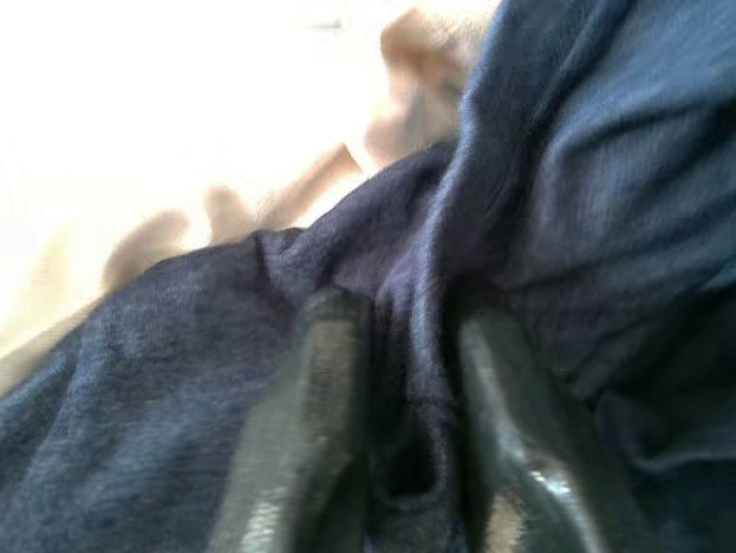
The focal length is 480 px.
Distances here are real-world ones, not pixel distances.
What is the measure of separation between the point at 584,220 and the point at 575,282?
0.01 metres

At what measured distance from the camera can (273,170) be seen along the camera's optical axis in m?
0.12

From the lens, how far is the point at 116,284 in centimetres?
11.4

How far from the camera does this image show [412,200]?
0.10 meters

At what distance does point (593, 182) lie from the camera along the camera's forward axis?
0.272 ft

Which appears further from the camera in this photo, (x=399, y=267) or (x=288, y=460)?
(x=399, y=267)

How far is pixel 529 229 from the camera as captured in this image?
0.09 metres

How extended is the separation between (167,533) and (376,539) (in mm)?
41

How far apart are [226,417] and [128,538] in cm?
2.5

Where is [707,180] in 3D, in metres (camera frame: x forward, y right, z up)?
(0.080, 0.058, 0.016)

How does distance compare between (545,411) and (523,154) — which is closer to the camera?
(545,411)

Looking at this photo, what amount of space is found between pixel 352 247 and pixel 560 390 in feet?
0.18

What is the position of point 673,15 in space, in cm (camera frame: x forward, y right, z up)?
(7.8, 5.1, 4.3)

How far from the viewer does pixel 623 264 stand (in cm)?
8.7

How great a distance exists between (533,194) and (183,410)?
0.08 m

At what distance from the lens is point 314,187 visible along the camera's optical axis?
12.1cm

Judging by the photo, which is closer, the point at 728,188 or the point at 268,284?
the point at 728,188

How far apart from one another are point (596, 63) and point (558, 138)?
0.02 m

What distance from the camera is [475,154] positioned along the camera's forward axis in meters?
0.09

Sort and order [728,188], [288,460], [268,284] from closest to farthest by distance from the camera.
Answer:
[288,460]
[728,188]
[268,284]

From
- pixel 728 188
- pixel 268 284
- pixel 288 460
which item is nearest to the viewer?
pixel 288 460

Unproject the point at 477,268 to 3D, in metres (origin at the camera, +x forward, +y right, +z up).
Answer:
(0.090, 0.021, 0.001)

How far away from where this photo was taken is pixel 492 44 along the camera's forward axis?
84mm
